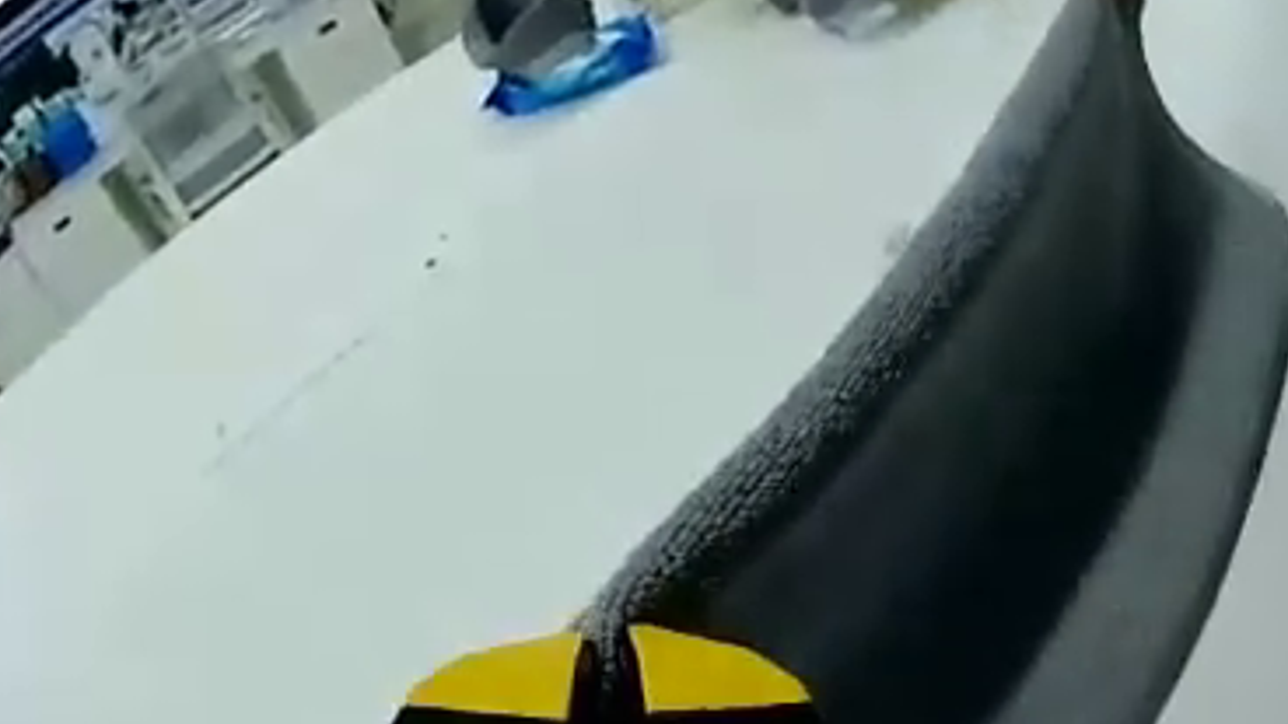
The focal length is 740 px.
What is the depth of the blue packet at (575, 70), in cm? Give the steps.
Actual size ~ 16.6 cm
Edges: (498, 110), (651, 33)
Size in the image = sqrt((651 - 498)**2 + (110 - 33)**2) = 171 px
Depth = focal length * actual size / size in the image = 740 * 16.6 / 171 = 71.8 cm
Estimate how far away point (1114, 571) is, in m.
0.193
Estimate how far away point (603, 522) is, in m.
0.299
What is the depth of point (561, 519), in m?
0.309
